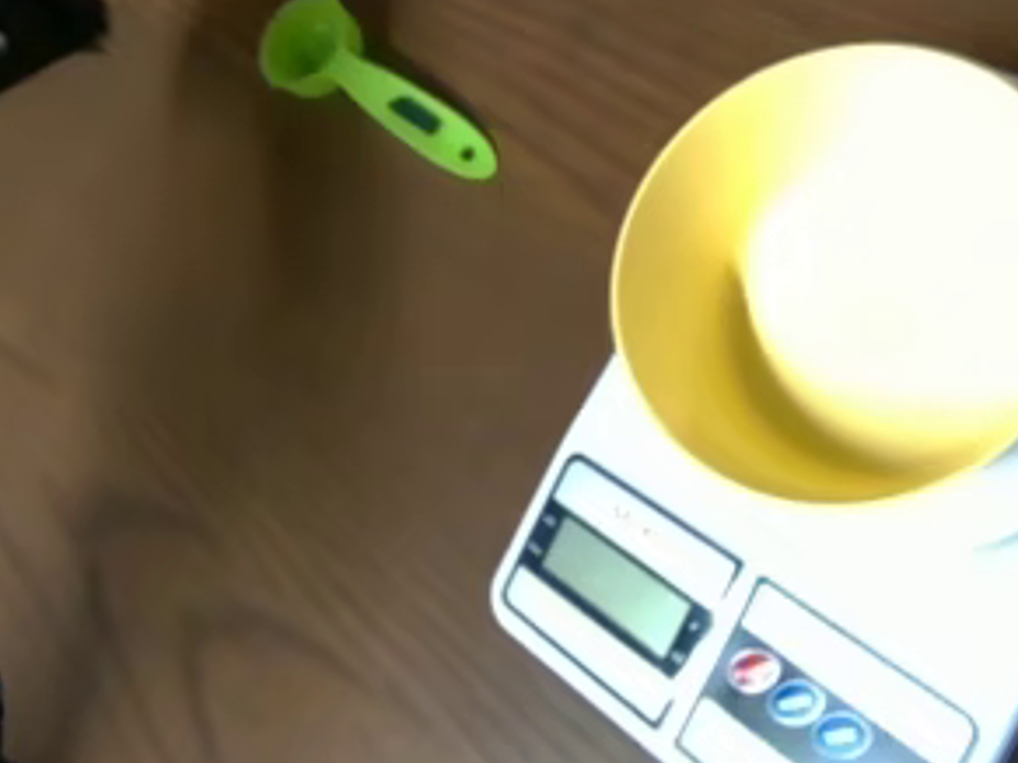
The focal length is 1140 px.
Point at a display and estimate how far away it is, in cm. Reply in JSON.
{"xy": [582, 565], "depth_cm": 35.4}
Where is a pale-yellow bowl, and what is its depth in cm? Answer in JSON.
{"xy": [855, 274], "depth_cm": 31.5}
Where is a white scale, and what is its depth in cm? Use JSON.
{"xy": [816, 645], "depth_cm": 30.7}
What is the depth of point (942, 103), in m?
0.28
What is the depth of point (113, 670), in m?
0.47
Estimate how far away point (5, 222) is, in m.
0.62
